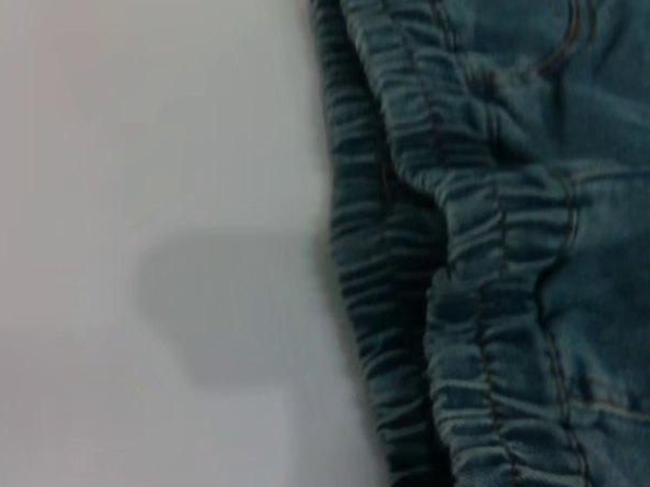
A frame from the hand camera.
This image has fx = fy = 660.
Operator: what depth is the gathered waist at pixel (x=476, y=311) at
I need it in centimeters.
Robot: 21.4
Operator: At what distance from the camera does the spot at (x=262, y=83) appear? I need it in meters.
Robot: 0.246
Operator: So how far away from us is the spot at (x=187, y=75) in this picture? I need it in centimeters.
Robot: 24.3
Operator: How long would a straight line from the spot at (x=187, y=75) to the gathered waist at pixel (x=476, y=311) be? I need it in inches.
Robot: 5.2
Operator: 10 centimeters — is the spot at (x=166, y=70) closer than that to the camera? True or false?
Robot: false
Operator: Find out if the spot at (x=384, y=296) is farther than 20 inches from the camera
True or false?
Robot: false
